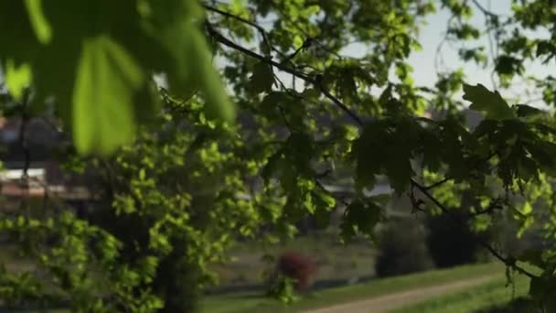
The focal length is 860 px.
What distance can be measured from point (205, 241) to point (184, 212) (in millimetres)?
378

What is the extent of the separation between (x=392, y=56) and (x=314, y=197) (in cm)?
278

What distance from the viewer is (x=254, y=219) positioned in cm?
678

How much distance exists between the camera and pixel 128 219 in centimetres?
1101

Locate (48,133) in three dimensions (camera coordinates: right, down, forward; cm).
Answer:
(-274, -28, 1029)

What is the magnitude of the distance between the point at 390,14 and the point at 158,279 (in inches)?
314

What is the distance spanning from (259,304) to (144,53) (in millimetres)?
13680

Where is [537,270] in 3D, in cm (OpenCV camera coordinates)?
(89, 39, 295)

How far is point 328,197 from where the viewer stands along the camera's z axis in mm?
2916

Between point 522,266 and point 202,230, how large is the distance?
4703 mm

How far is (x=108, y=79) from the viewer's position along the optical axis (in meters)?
0.71

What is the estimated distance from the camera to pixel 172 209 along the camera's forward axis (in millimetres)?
7312

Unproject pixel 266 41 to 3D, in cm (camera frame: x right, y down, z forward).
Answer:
(-4, -43, 323)

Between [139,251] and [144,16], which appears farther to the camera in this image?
[139,251]

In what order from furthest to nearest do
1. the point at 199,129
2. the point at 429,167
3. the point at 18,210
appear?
the point at 18,210 > the point at 199,129 > the point at 429,167

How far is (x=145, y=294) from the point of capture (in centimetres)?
657

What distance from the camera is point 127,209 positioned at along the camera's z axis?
7.03 meters

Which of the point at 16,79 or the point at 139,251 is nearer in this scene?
the point at 16,79

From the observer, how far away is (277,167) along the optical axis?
8.78ft

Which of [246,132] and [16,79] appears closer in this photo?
[16,79]

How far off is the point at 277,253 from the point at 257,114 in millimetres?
15307

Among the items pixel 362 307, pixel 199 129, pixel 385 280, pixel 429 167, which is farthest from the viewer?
pixel 385 280

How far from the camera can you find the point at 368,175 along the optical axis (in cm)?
222
